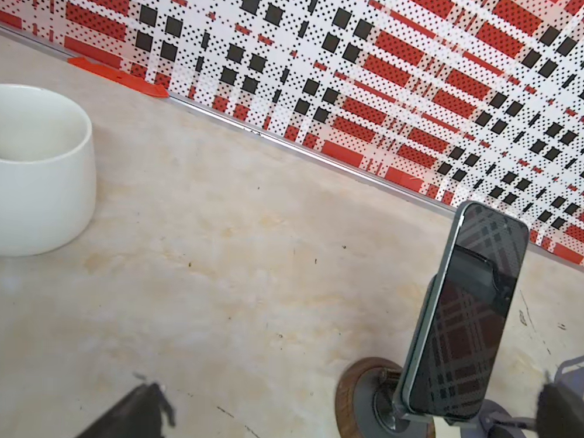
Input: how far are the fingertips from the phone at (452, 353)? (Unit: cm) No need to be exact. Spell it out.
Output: twenty-one centimetres
